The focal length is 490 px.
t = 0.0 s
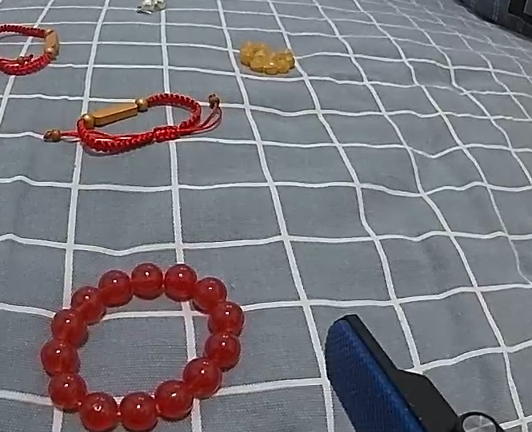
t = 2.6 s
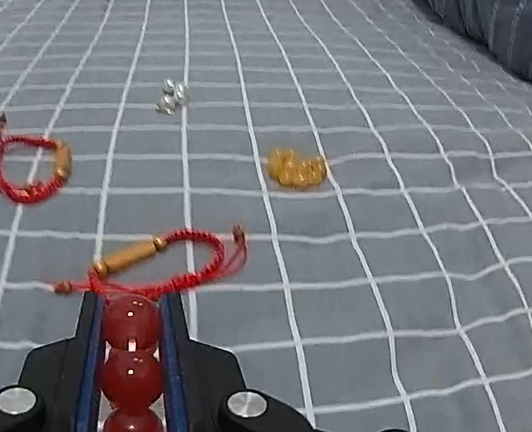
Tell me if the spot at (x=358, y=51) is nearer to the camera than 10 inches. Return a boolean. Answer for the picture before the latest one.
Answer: False
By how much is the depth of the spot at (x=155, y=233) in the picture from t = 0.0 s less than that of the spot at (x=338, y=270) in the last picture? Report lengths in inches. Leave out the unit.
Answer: 2.1
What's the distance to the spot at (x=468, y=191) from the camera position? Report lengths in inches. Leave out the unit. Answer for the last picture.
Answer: 13.3
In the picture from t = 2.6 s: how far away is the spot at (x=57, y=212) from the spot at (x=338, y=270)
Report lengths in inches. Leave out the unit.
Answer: 6.4
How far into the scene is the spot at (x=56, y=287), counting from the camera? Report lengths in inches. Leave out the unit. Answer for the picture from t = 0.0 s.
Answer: 7.3
